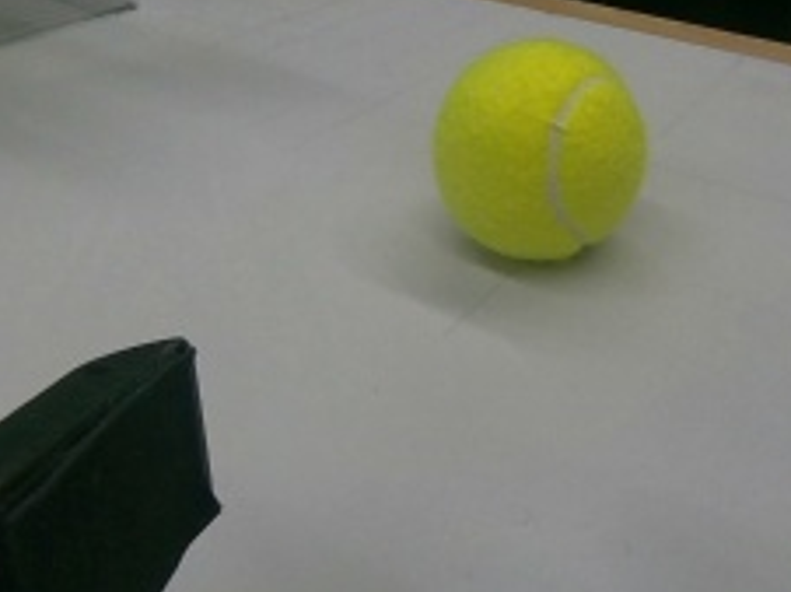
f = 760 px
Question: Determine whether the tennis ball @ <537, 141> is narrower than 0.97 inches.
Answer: no

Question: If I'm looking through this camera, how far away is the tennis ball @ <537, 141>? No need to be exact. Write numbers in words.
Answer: eight inches

